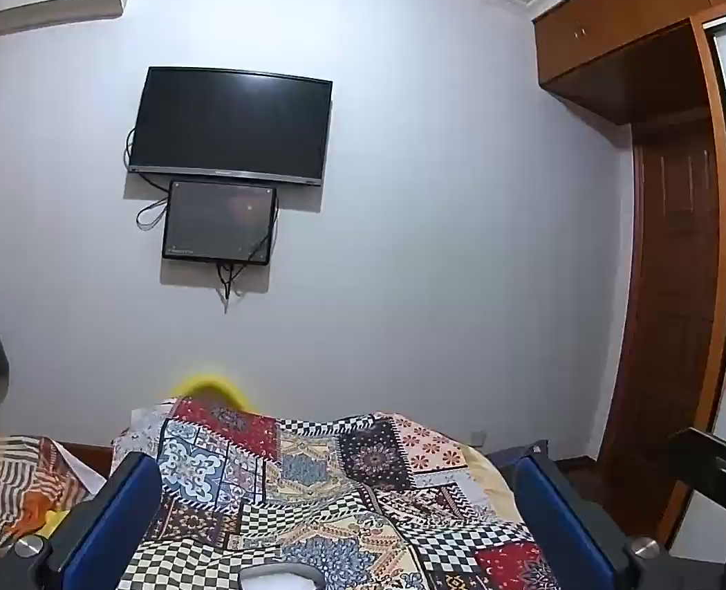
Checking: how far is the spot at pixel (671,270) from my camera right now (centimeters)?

174.5 cm

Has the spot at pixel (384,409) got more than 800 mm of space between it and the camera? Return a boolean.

true

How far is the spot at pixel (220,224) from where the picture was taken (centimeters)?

145.8 cm

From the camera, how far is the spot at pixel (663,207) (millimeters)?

1811 mm

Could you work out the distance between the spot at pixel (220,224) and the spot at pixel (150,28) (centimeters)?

97.0 cm

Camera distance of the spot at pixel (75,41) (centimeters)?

127.5 cm

